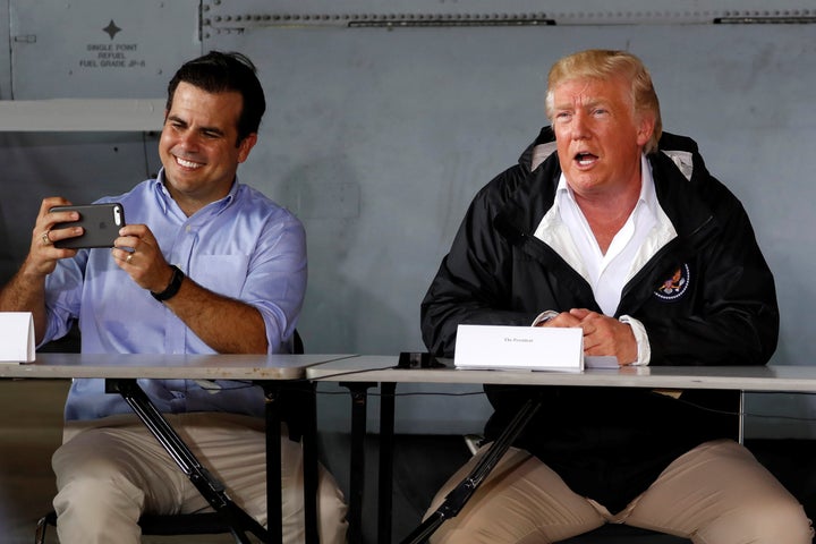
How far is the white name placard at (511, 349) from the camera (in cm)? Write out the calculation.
Opposite edges: (454, 348), (583, 351)
True size ≈ 28.2 cm
Size in the image = √((583 − 454)² + (351 − 348)²) = 129 px
Focal length ≈ 2240 px
Distance from the camera = focal length × true size / size in the image = 2240 × 28.2 / 129 = 489.7 cm
